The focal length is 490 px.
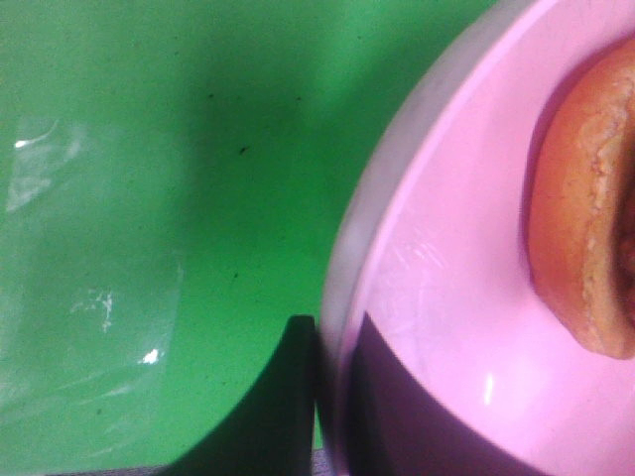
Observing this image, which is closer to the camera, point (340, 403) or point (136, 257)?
point (340, 403)

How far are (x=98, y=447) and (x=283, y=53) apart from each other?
0.530ft

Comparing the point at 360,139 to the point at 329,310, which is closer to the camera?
the point at 329,310

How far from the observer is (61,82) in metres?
0.154

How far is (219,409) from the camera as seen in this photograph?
0.206 m

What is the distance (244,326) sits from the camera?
20.2 centimetres

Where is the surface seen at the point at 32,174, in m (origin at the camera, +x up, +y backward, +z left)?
(0.014, -0.156, 0.089)

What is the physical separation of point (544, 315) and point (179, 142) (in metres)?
0.133

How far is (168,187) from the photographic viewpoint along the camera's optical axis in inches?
6.91

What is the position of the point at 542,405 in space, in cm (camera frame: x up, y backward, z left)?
(-5.9, -16.1, -7.2)

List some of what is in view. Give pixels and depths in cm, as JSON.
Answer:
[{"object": "burger", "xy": [585, 228], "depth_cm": 13.2}, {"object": "pink plate", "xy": [437, 298], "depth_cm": 13.5}]

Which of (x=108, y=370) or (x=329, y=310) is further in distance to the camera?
(x=108, y=370)

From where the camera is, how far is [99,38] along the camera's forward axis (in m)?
0.155

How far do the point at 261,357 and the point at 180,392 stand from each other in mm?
34

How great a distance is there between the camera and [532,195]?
143 mm

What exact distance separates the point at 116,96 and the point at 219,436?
0.419 ft

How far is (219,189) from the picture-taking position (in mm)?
184

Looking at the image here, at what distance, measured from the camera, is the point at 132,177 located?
6.67 inches
